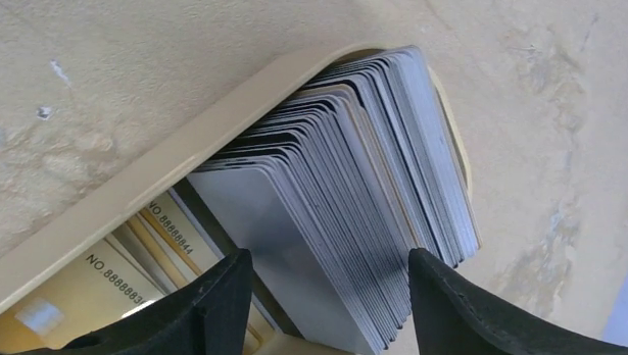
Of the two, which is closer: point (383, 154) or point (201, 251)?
point (383, 154)

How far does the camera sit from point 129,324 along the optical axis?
0.276 feet

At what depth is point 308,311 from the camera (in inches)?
6.41

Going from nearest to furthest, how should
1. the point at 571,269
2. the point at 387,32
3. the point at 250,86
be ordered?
1. the point at 250,86
2. the point at 387,32
3. the point at 571,269

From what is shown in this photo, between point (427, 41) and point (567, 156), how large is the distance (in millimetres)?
152

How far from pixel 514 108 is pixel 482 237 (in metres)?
0.08

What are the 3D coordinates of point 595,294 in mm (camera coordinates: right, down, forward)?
(241, 99, 359)

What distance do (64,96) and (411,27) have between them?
0.14 metres

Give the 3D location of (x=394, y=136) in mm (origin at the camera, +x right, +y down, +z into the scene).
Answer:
(26, -13, 141)

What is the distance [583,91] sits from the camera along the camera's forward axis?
28.2 cm

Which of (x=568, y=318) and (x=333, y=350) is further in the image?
(x=568, y=318)

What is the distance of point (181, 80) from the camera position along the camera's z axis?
0.507 ft

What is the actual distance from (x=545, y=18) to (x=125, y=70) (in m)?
0.22

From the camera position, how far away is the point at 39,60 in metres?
0.13

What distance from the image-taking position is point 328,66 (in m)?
0.15

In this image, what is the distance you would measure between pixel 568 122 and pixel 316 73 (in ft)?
0.70

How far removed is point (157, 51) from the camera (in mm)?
149

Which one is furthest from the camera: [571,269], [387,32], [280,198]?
[571,269]

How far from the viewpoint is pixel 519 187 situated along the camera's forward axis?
268mm

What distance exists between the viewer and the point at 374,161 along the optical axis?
0.451ft

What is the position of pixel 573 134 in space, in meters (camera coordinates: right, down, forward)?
(0.171, -0.029, 0.287)

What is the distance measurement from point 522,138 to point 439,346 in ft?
0.64

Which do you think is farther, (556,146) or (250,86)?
(556,146)
